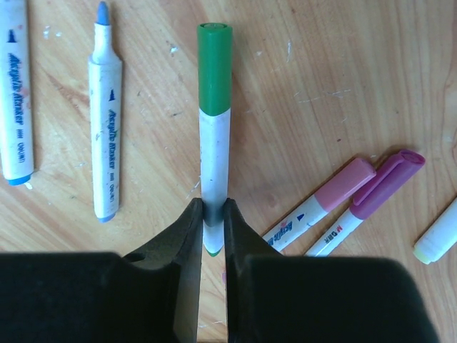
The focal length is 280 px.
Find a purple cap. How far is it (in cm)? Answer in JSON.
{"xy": [387, 182], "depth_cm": 13.3}
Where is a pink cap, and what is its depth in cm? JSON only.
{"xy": [344, 184], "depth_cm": 13.7}
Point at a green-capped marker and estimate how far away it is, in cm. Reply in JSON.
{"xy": [215, 164], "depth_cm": 12.1}
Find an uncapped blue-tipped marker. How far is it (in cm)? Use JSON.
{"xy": [104, 121], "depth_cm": 12.1}
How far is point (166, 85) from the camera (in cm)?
12.0
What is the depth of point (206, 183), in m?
0.130
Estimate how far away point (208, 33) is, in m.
0.089
